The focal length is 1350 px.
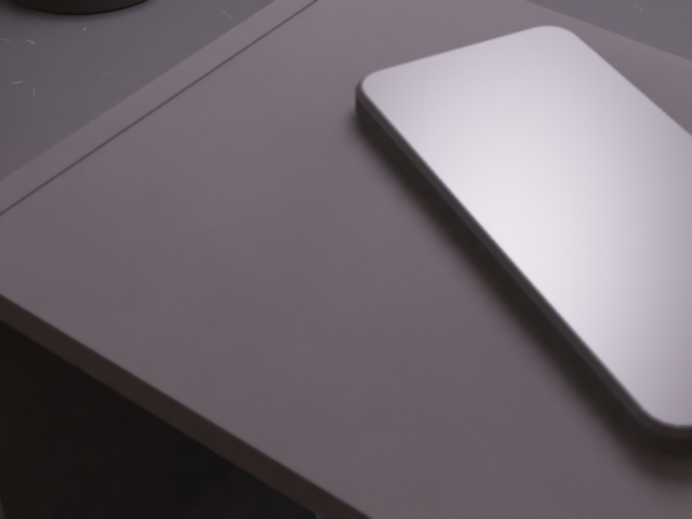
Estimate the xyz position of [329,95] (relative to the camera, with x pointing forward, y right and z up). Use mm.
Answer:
(363, -5, 44)

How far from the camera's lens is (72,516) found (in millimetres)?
406

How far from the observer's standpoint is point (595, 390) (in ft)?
0.919

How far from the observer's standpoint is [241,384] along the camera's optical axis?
28.4 centimetres

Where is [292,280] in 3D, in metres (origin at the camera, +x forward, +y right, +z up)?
(0.308, -0.012, -0.005)

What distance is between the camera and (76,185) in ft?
1.094

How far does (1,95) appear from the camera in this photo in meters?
0.666

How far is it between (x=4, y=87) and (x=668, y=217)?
1.448 ft

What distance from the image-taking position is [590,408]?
0.279 metres

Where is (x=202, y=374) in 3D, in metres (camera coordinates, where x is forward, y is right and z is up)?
(0.286, -0.030, -0.024)

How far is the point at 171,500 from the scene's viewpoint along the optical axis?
45.1 centimetres

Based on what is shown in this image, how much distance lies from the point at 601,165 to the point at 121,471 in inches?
7.19

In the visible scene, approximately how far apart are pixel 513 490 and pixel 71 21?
1.700 feet

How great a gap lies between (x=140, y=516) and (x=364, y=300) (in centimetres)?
17.0

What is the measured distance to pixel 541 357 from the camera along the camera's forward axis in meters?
0.290

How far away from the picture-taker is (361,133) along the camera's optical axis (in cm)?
35.0
